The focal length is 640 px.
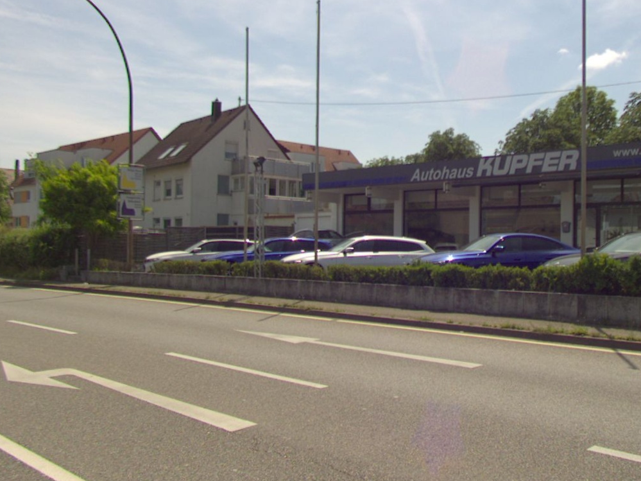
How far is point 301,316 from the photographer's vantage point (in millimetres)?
12928

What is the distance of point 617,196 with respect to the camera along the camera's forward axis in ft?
75.0

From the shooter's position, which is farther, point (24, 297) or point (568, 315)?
point (24, 297)

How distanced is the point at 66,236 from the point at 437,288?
62.9 ft

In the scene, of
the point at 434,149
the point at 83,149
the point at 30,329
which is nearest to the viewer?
the point at 30,329

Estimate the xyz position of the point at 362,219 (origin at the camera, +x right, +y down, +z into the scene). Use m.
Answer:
(2.18, -1.05, 32.59)

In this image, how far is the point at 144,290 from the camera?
66.3ft

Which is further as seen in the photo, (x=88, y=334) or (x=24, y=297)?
(x=24, y=297)

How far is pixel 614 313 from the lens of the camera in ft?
31.3

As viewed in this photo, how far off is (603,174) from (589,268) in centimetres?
1081

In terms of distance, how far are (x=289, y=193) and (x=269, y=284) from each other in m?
36.8

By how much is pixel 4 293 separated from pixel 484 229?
1743 centimetres

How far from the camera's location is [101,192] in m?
25.1

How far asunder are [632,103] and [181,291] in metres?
37.5

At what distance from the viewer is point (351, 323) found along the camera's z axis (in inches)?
457

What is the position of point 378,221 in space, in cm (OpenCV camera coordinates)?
(308, -97, 3336)

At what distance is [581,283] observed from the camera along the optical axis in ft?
33.0

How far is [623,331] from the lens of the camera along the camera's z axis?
8.93 metres

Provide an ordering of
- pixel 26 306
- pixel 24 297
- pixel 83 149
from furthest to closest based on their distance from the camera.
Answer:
pixel 83 149, pixel 24 297, pixel 26 306

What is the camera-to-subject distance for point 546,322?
33.2ft

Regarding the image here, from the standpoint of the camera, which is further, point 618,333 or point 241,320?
point 241,320

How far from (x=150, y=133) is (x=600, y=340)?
6492 centimetres

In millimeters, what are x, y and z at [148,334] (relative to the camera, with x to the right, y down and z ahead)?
(-2776, 1495, 10806)
